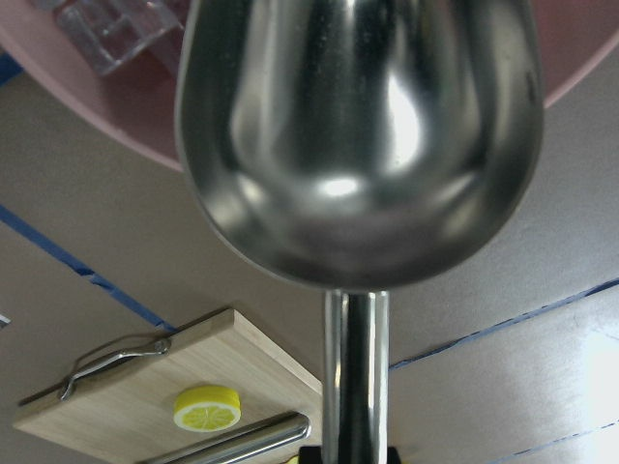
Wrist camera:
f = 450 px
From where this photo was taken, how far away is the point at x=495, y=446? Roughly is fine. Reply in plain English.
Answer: About 66 centimetres.
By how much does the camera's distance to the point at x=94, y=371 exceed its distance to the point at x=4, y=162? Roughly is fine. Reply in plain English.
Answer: Depth difference is 14 centimetres.
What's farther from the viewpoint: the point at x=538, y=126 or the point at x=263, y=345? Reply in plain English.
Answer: The point at x=263, y=345 is further away.
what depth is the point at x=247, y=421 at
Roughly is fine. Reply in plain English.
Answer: I'd say 45 centimetres.
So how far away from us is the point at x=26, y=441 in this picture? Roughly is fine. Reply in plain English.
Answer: Around 45 centimetres.
